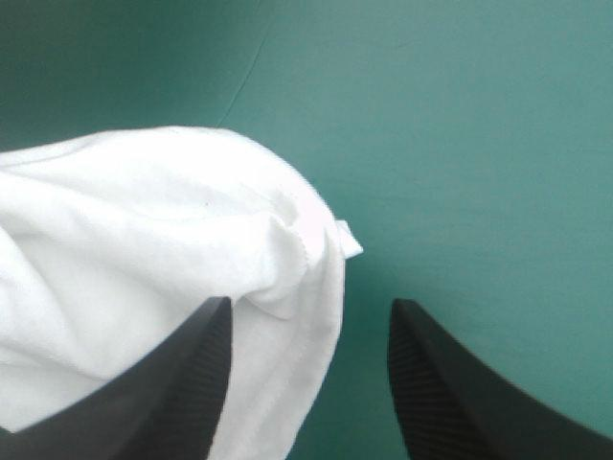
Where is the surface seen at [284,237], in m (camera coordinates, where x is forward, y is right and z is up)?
(0.145, -0.006, -0.009)

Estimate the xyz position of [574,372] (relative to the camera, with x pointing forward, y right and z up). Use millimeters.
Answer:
(172, 97, -59)

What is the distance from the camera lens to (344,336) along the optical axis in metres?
0.174

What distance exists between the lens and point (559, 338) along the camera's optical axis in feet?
0.566

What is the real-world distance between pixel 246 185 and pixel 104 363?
0.069m

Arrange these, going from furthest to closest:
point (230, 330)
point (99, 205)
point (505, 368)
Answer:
point (505, 368)
point (99, 205)
point (230, 330)

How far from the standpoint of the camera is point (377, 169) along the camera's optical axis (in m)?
0.175

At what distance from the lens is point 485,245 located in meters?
0.174

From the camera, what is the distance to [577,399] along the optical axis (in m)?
0.172

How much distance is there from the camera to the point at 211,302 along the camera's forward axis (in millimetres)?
114

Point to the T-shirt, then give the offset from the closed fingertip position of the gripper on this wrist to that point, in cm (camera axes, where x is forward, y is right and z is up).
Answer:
(144, 241), offset (1.7, -4.9, 2.2)

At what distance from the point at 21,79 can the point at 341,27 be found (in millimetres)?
122

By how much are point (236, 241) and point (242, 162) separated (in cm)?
2.8

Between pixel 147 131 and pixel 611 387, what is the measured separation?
0.613 ft

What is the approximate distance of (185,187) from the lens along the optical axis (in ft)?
0.499

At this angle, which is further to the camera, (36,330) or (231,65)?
(231,65)

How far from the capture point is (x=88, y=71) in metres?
0.179

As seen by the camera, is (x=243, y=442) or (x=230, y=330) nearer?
(x=230, y=330)
